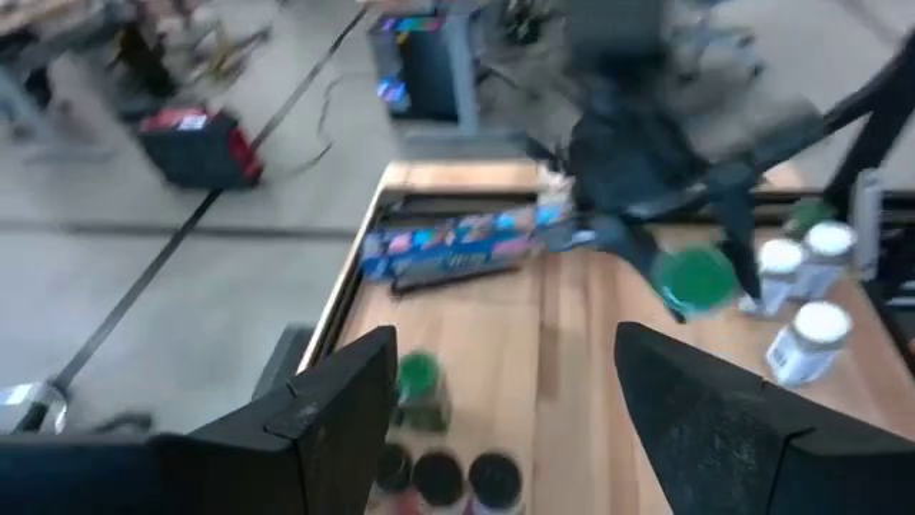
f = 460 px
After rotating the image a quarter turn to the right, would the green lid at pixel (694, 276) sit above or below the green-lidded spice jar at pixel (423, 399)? below
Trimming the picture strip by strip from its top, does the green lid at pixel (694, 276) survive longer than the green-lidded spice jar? no
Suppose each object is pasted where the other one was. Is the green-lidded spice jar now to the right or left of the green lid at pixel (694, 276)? right
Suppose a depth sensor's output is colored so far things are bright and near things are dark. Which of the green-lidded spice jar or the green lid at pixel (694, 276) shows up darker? the green lid
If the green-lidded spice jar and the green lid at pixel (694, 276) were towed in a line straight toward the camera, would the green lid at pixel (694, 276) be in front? yes
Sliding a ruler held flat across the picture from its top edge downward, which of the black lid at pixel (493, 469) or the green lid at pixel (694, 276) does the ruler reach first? the green lid
